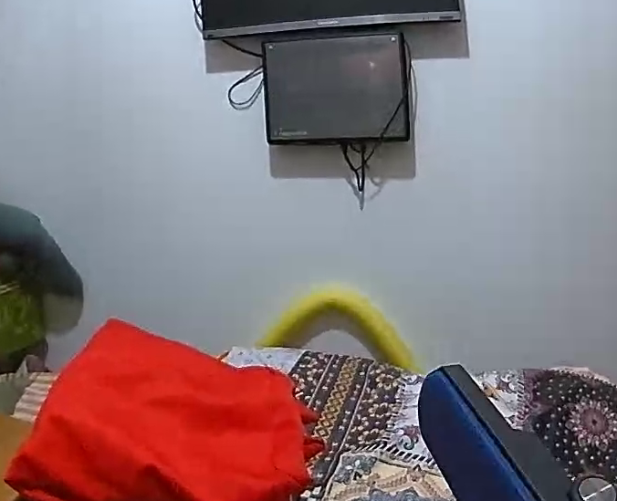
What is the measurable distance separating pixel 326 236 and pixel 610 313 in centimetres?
88.8

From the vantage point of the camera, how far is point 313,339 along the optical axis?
5.384ft

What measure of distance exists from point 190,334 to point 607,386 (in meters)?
1.252

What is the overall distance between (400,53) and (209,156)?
2.044ft

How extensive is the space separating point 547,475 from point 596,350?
1666 millimetres

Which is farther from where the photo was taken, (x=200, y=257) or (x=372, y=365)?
(x=200, y=257)

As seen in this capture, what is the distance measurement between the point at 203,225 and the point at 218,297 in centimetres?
22.5

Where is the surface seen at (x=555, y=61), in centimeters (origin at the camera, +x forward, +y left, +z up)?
(136.6, -69.4, 48.4)

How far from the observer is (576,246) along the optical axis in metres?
1.463

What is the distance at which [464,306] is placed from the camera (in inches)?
61.44

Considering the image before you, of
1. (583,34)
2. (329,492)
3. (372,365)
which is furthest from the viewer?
(583,34)

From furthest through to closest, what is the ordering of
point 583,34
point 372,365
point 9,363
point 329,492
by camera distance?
1. point 9,363
2. point 583,34
3. point 372,365
4. point 329,492

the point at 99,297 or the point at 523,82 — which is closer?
the point at 523,82

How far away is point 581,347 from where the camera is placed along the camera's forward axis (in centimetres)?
152.1

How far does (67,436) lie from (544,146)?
1.385 metres

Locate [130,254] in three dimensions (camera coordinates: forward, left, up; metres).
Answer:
(1.708, 0.559, -0.014)

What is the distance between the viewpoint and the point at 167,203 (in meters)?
1.651

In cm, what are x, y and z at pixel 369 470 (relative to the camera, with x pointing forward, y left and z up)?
(70.6, -9.1, -28.9)

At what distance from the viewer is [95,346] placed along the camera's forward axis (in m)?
0.543

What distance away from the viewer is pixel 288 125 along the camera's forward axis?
1467 millimetres

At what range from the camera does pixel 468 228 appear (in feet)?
4.955

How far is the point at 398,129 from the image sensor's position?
4.661 feet

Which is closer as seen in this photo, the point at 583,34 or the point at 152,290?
the point at 583,34
